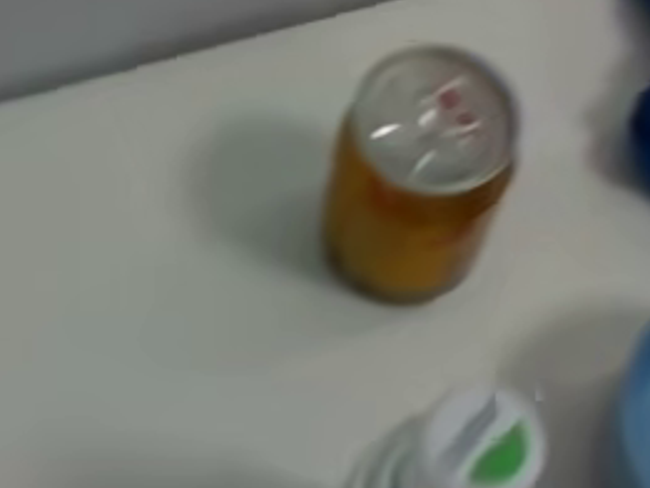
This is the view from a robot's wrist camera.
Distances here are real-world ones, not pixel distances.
**Question:** How long would a straight line from the spot at pixel column 193, row 38 to the spot at pixel column 93, row 404 be? Roughly is fine. Don't use digits.
**Answer:** sixteen centimetres

**Question:** I'd like to know the distance between the spot at pixel column 377, row 277 and the spot at pixel column 65, row 98. Roughly is fine. Don't use digits.
**Answer:** fifteen centimetres

**Question:** Tell me the distance between the camera and the spot at pixel column 155, row 100. Roughly is fine. Don't use digits.
**Answer:** sixty-one centimetres

